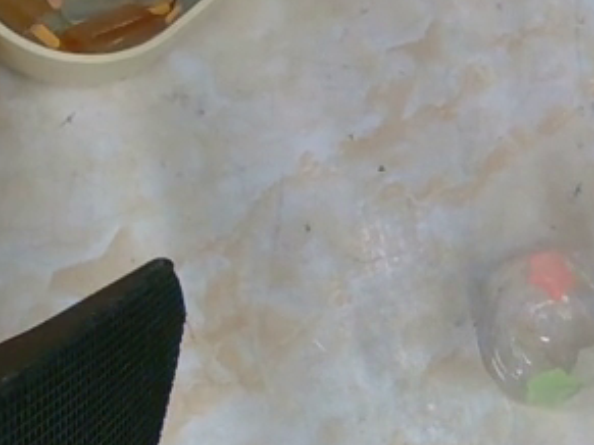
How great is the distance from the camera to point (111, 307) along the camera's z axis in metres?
0.126

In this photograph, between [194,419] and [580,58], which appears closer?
[194,419]

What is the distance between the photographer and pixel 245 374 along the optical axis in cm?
32.2

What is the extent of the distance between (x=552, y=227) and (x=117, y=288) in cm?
26.4

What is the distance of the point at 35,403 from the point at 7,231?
0.214 meters

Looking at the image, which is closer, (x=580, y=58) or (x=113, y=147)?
(x=113, y=147)

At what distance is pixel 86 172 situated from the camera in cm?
31.4

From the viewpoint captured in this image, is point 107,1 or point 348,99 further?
point 348,99

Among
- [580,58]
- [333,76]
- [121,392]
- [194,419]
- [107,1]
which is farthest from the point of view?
[580,58]

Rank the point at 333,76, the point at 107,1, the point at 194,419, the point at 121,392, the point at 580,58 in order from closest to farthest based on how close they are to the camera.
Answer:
the point at 121,392
the point at 107,1
the point at 194,419
the point at 333,76
the point at 580,58

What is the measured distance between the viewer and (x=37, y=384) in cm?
10.2

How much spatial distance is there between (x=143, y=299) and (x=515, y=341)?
0.244m

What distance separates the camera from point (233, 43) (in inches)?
13.09

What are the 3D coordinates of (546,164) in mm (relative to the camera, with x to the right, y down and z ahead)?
(106, -25, 365)

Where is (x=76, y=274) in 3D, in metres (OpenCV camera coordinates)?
(-0.071, 0.017, 0.310)

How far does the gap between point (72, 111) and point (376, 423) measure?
0.512ft

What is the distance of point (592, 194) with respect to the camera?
14.59 inches

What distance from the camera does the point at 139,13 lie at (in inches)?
11.46

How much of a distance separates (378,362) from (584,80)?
15.5 centimetres

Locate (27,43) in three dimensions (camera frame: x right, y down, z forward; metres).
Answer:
(-0.077, -0.052, 0.269)

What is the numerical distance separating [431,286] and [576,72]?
0.119 meters

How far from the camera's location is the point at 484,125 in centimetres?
35.9

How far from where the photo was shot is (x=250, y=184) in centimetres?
32.9
